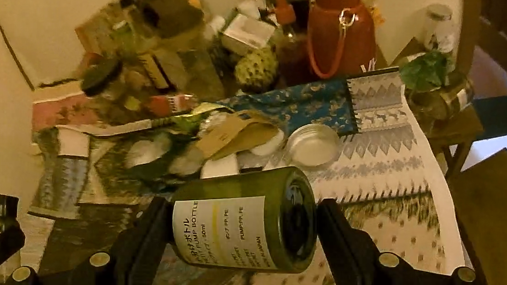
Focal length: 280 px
Which border of the image, right or left, is nearer to the red flask?
right
If every pixel's x is replaced by image width minus x, does the green pump bottle at 249,220 then sit to the right or left of the red flask?
right
